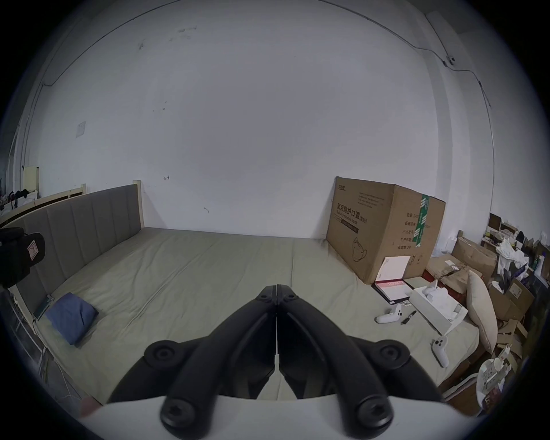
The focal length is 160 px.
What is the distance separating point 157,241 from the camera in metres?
0.856

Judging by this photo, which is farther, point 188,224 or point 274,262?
point 188,224

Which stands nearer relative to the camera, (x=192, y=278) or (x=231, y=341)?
(x=231, y=341)

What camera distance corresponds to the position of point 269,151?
102.2 cm

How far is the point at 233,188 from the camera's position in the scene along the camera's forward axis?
107.0 cm

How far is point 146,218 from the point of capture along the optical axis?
3.443ft

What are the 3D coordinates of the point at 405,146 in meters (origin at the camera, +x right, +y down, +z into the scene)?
(1.160, -0.656, 1.042)

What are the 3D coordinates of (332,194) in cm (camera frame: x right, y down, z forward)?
(42.7, -18.9, 115.4)

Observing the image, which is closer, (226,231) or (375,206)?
(375,206)

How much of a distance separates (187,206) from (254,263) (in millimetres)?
675

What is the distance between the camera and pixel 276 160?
1.046 m

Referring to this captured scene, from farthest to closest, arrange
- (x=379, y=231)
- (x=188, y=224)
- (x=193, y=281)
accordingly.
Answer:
(x=188, y=224)
(x=379, y=231)
(x=193, y=281)

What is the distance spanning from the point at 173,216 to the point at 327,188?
1168mm

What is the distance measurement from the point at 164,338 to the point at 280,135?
1186 mm

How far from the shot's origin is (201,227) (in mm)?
1117

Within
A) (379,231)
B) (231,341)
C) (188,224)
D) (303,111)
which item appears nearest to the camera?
(231,341)

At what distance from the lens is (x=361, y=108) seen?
37.55 inches

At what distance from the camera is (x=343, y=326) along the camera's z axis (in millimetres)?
439

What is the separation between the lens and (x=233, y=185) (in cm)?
106.3

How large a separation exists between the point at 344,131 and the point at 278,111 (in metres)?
0.497

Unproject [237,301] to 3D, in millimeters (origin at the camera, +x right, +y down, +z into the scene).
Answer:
(-134, 289, 526)

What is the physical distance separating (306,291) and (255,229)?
25.27 inches

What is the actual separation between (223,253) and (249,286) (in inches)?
12.02
